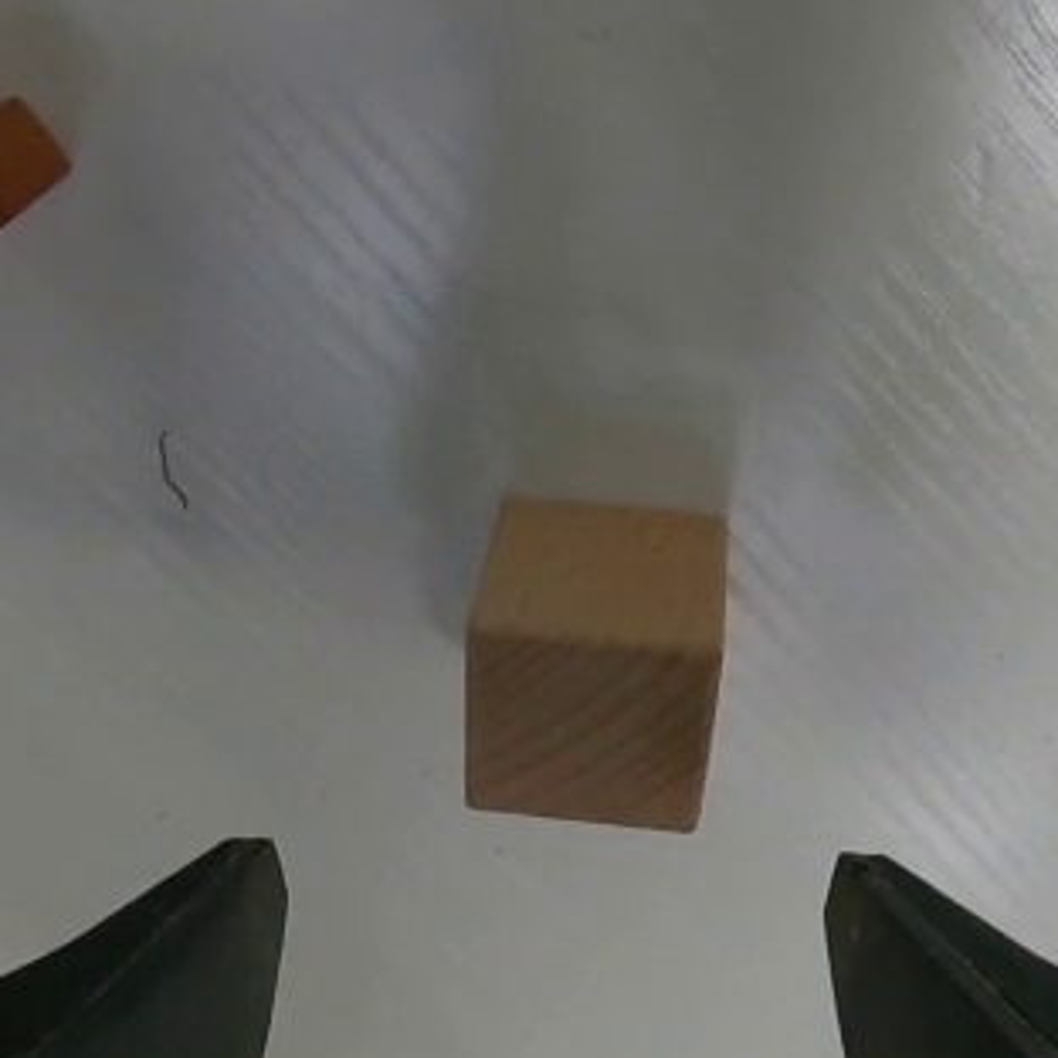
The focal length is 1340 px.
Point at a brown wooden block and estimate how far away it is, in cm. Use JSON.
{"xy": [598, 605], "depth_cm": 15.7}
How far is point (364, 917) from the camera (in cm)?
23.0
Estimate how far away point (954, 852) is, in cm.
20.5
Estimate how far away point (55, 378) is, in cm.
17.1
